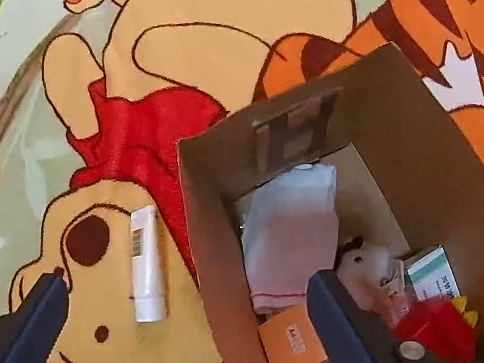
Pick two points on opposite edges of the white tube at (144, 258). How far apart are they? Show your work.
Physical size ≈ 10.9 cm
Endpoints: (139, 209), (151, 322)
Size in the image = √((151 - 139)² + (322 - 209)²) = 114 px
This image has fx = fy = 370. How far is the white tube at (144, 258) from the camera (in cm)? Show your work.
Distance from the camera = focal length × physical size / size in the image = 370 × 10.9 / 114 = 35.4 cm
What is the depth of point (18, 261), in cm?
37.1
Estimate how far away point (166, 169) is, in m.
0.372
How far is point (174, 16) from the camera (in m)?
0.435
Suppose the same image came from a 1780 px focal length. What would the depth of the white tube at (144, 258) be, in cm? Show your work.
Distance from the camera = focal length × physical size / size in the image = 1780 × 10.9 / 114 = 170.2 cm
